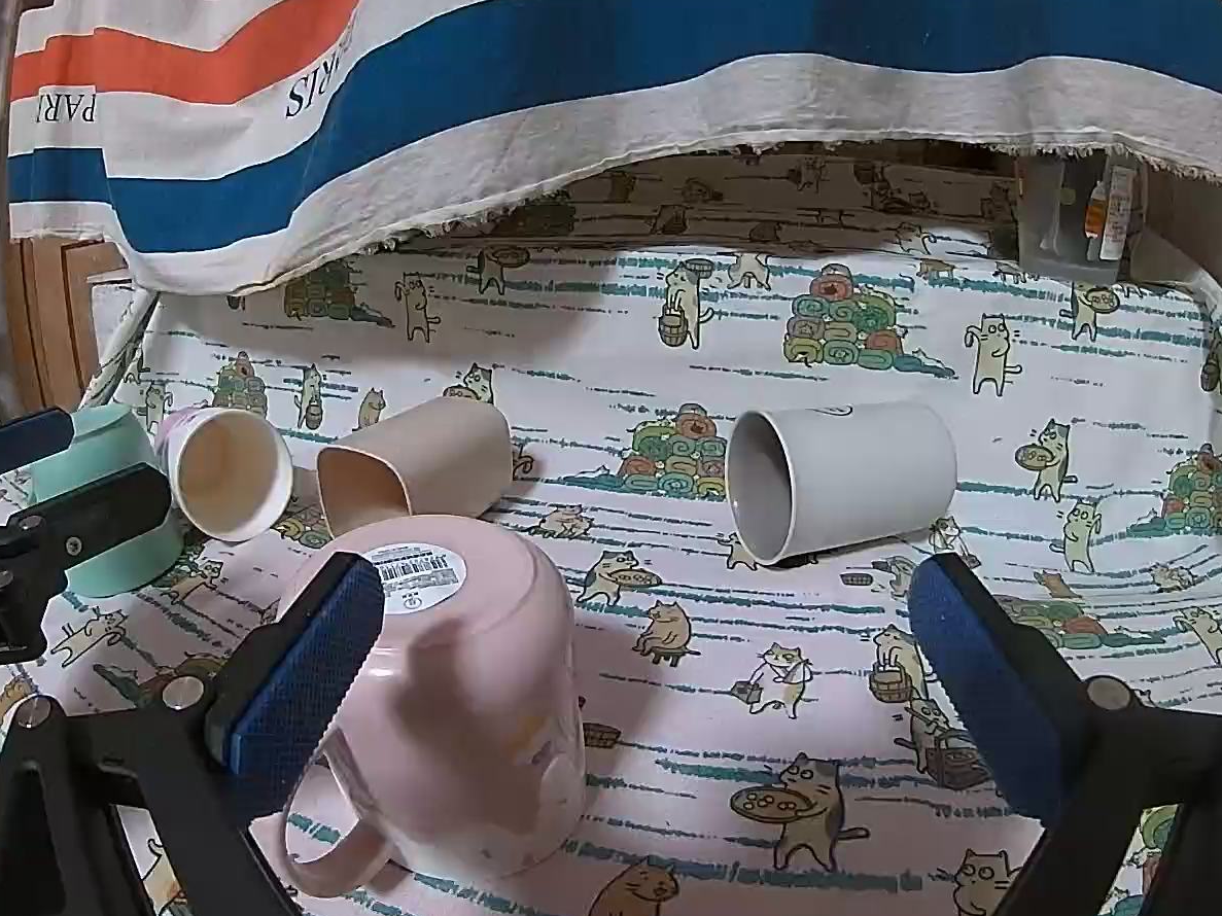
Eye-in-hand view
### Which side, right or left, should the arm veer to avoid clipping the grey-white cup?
left

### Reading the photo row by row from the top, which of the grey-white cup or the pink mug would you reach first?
the grey-white cup

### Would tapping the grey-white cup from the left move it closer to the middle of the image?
no

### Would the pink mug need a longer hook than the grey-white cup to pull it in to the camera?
no

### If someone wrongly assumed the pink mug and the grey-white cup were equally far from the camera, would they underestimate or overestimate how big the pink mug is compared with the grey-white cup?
overestimate

